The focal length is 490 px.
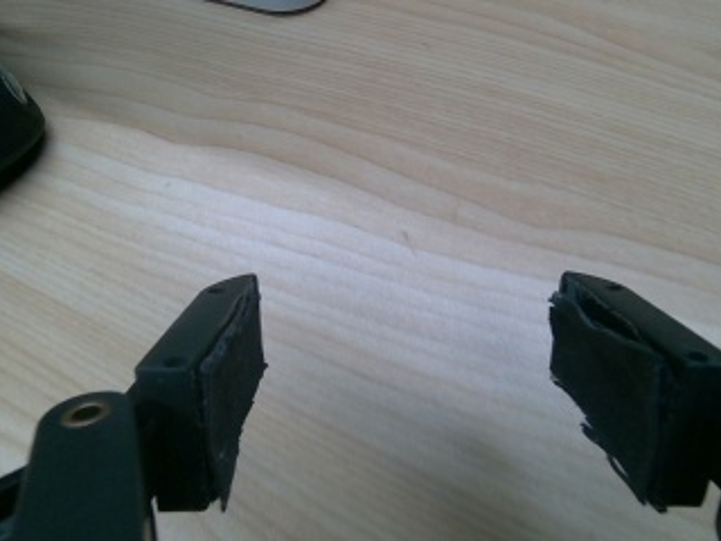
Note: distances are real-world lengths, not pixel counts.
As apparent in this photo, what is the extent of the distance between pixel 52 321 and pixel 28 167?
0.228 feet

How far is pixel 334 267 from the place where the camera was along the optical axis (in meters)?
0.153

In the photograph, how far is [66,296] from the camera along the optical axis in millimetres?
152

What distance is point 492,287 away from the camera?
0.483 ft

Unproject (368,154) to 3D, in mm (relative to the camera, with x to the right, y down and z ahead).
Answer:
(3, -42, 177)

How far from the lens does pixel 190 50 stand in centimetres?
21.2

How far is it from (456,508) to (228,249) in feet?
0.330

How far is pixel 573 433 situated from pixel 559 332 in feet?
0.158

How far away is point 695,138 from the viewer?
0.174 m

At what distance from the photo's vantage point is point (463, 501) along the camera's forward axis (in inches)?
4.65

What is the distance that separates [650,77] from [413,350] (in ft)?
0.495

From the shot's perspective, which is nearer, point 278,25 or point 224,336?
point 224,336

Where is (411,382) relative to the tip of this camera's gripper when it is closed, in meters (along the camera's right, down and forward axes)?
(0.004, 0.024, 0.021)

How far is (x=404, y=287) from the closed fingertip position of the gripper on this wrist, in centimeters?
3.6

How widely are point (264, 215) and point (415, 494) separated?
9.8 cm

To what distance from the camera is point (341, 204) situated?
16.6cm

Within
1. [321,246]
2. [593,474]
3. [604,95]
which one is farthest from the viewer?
[604,95]

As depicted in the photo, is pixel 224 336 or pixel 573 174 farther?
pixel 573 174

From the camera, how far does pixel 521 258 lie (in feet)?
0.499

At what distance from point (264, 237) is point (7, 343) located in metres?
0.081

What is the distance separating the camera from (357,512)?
0.118 metres

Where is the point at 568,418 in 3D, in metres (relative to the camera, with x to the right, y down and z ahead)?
(0.054, 0.039, 0.127)

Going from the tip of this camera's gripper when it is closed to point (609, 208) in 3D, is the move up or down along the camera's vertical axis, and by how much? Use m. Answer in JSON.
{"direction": "up", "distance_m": 0.027}

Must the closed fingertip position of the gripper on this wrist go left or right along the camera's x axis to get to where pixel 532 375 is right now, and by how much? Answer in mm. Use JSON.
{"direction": "right", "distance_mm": 37}

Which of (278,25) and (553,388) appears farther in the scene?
(278,25)

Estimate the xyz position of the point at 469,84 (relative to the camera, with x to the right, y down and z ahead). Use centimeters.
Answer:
(4.3, -7.4, 19.4)

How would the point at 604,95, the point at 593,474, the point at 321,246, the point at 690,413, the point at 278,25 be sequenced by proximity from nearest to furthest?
the point at 690,413, the point at 593,474, the point at 321,246, the point at 604,95, the point at 278,25
